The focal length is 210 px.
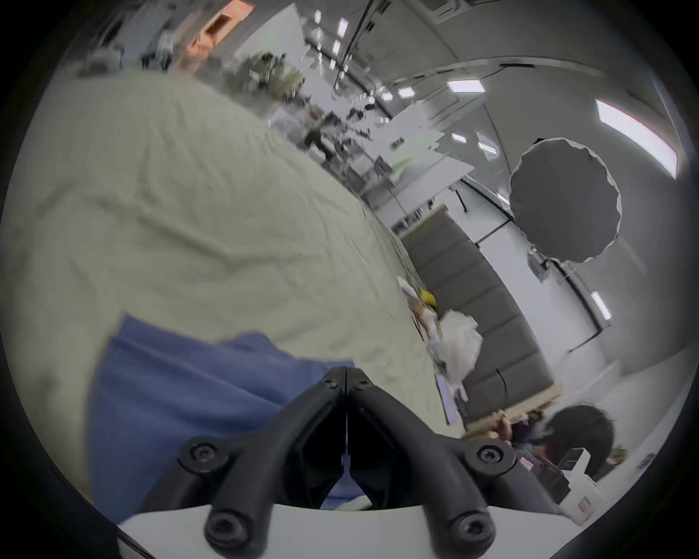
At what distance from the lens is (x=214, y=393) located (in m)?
0.12

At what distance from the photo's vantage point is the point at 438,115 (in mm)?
4294

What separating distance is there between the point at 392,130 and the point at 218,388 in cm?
620.5

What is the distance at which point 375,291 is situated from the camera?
517 mm

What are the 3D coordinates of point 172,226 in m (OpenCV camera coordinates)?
(-0.198, -0.060, 0.168)

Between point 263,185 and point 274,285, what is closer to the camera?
point 274,285

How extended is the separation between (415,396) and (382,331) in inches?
6.41

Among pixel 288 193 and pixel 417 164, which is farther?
pixel 417 164

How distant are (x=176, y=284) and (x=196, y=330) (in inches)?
1.93

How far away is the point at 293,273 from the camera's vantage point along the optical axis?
0.990 feet

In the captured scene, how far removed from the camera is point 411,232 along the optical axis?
1.23 m

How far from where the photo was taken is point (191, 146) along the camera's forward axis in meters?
0.25

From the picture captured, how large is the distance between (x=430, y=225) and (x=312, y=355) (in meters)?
1.13

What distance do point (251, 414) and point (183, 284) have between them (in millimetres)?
133

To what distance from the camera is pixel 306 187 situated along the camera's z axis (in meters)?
0.56

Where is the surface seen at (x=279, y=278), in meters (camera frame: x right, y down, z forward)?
(-0.097, -0.001, 0.271)

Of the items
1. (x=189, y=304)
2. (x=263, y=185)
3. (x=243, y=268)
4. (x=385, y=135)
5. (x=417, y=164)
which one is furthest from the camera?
(x=385, y=135)

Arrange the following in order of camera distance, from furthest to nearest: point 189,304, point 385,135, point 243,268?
point 385,135 → point 243,268 → point 189,304

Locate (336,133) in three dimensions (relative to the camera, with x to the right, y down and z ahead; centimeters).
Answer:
(-26.7, -280.4, 329.7)

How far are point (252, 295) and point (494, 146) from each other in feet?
28.15

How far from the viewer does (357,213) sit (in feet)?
2.75

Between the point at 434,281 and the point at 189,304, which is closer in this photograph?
the point at 189,304

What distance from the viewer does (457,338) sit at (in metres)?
0.56
